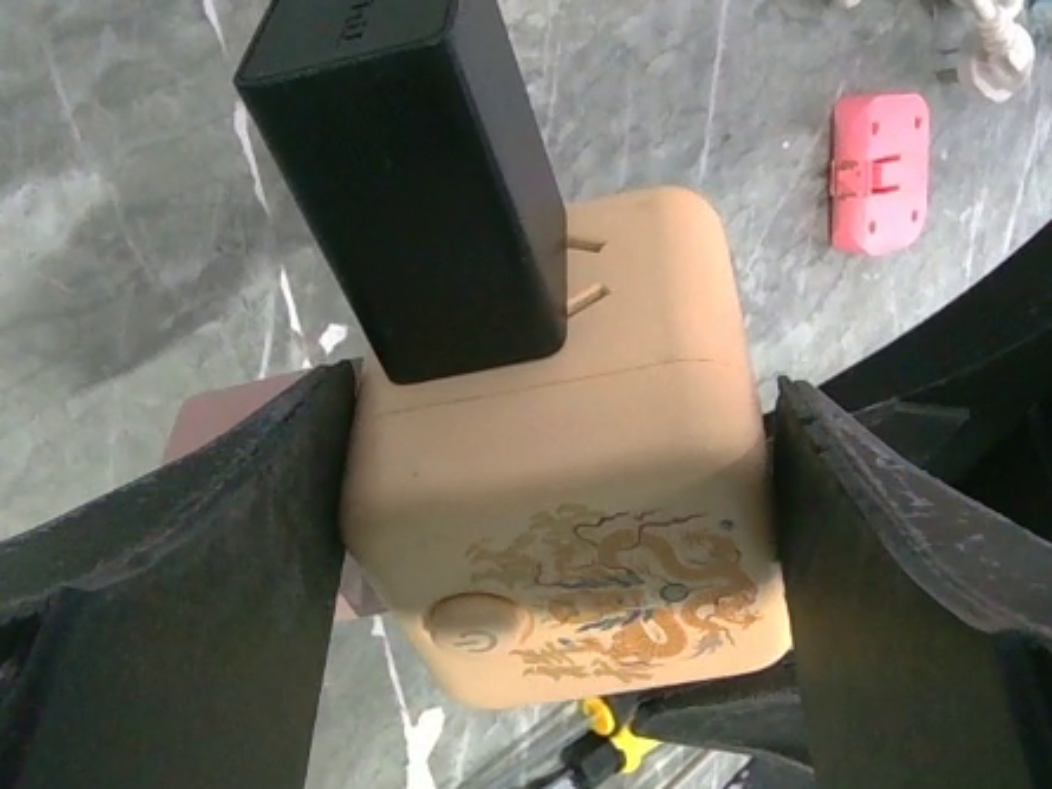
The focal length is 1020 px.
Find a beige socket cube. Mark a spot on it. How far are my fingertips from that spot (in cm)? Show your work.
Where the fingertips would meet: at (572, 393), depth ≈ 14.9 cm
Beige socket cube: at (556, 478), depth ≈ 12.7 cm
Forward = object depth - fingertip depth = 12.7 - 14.9 = -2.2 cm
Right of the fingertips ≈ -0.1 cm
Down from the fingertips ≈ 0.8 cm
Straight-line distance = √(forward² + right² + down²) = √((-2.2)² + (-0.1)² + 0.8²) = 2.3 cm
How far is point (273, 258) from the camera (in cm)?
24.3
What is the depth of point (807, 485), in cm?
12.1
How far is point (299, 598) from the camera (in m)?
0.117
